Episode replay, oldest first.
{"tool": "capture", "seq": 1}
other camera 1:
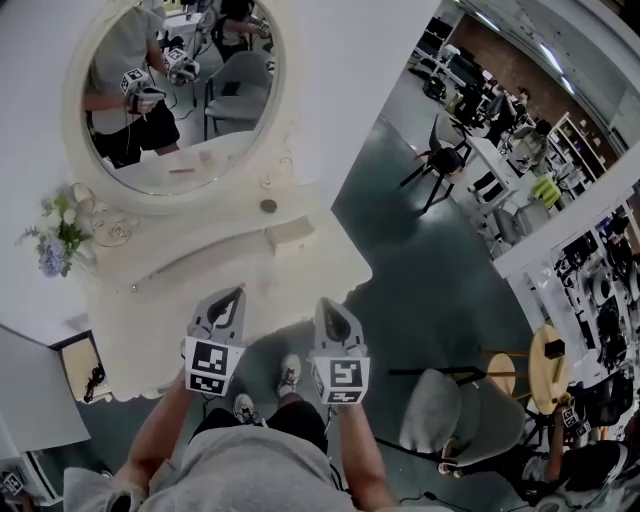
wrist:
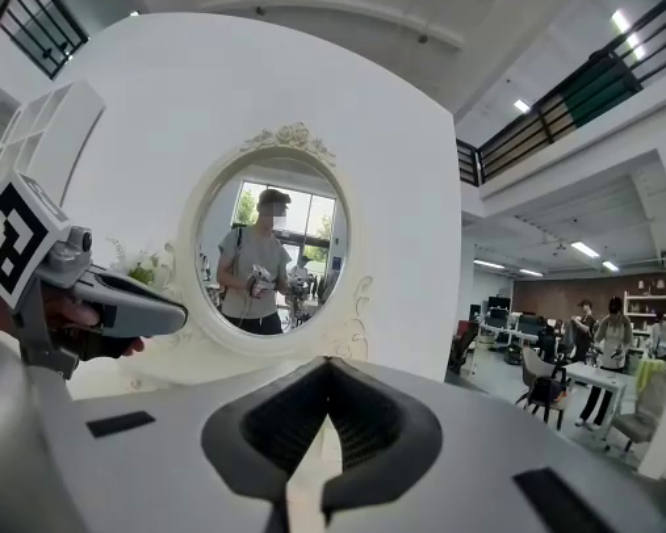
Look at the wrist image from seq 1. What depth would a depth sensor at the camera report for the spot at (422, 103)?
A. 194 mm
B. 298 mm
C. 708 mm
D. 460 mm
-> C. 708 mm
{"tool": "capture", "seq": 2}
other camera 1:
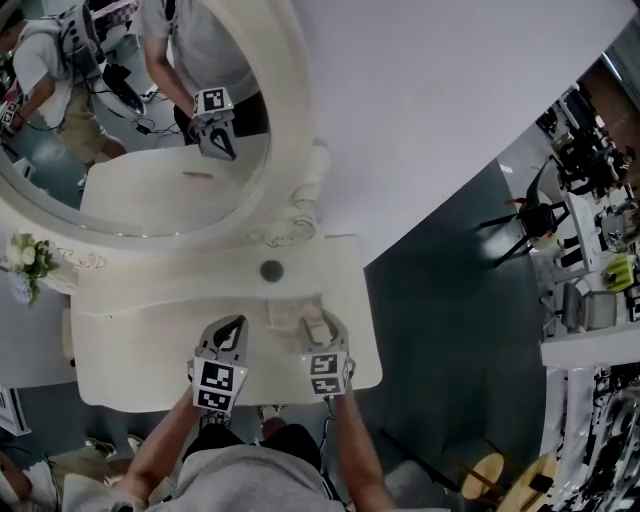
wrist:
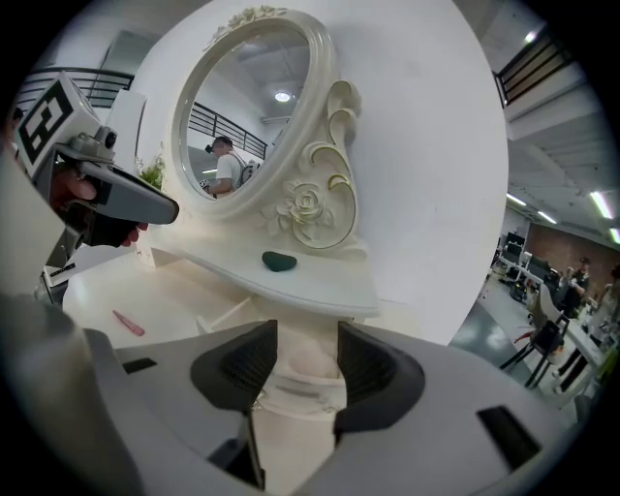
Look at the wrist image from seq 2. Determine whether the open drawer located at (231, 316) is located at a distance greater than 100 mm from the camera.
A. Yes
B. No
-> A. Yes
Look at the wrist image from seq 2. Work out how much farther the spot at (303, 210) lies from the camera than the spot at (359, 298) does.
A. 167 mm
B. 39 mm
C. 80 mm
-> C. 80 mm
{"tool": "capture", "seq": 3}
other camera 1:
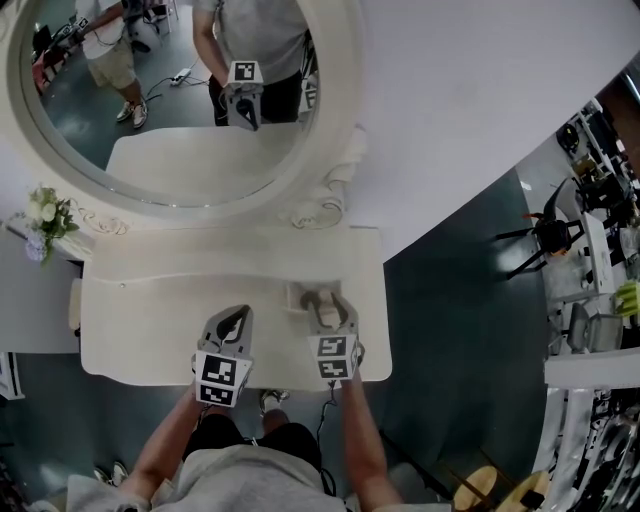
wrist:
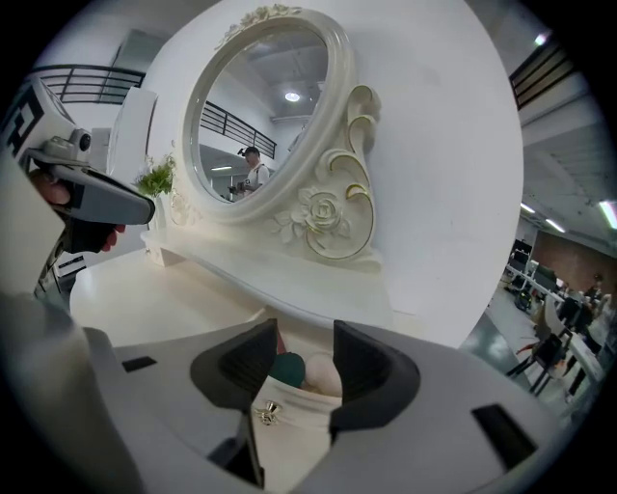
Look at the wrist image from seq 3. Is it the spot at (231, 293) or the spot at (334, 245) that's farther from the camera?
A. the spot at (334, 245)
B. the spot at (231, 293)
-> B. the spot at (231, 293)
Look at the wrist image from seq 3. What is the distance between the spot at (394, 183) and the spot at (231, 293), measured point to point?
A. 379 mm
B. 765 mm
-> A. 379 mm
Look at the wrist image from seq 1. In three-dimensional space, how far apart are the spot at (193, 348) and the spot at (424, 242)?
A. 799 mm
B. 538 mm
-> A. 799 mm
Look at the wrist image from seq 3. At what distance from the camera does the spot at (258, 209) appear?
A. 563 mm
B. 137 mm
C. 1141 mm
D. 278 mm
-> D. 278 mm
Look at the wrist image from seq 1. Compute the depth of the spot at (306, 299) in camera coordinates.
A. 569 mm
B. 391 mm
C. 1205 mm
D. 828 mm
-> A. 569 mm
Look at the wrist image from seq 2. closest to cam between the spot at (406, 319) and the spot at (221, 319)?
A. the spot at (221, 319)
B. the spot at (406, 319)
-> A. the spot at (221, 319)
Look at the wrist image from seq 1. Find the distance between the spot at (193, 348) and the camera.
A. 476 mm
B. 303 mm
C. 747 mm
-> A. 476 mm
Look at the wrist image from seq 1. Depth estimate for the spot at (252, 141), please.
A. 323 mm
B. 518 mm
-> B. 518 mm
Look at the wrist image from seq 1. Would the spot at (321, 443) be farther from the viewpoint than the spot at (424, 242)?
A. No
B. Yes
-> A. No
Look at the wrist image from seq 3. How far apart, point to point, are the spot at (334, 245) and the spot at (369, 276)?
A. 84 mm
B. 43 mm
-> A. 84 mm
